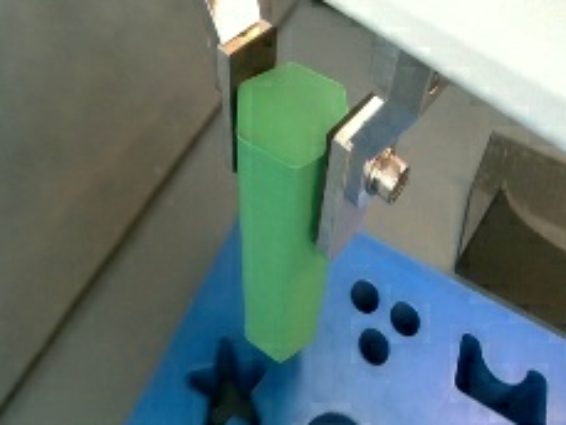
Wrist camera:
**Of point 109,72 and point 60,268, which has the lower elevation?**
Point 60,268

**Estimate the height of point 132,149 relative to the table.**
Approximately 3.6 centimetres

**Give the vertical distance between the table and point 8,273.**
Approximately 4.3 centimetres

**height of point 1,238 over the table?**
Approximately 5.8 centimetres

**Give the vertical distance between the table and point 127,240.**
Approximately 0.0 centimetres

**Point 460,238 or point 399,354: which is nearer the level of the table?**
Point 460,238

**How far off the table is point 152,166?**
Approximately 1.7 centimetres

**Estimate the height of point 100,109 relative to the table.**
Approximately 6.7 centimetres

